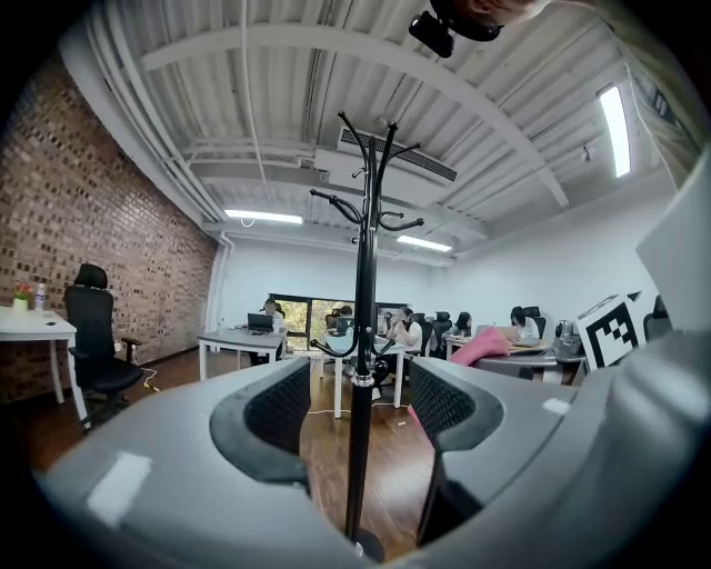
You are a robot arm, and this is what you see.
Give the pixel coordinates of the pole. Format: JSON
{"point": [361, 333]}

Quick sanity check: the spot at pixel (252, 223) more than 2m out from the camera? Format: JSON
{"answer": true}

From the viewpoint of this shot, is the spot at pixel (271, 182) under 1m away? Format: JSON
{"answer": false}

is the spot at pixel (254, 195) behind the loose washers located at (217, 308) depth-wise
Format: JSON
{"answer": null}

